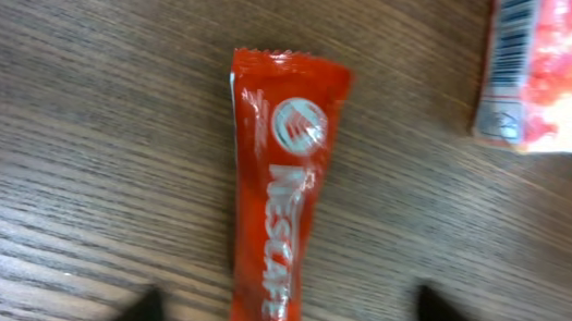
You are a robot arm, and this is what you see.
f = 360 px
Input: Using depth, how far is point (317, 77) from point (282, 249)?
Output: ~5.1 cm.
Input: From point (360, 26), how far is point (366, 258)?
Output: ~8.0 cm.
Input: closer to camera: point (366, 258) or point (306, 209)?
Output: Point (306, 209).
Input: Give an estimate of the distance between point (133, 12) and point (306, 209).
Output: ~7.5 cm.
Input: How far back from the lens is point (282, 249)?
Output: ~10.5 cm.
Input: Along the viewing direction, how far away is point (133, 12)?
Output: ~10.2 cm.
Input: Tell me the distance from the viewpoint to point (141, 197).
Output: ~11.2 cm.
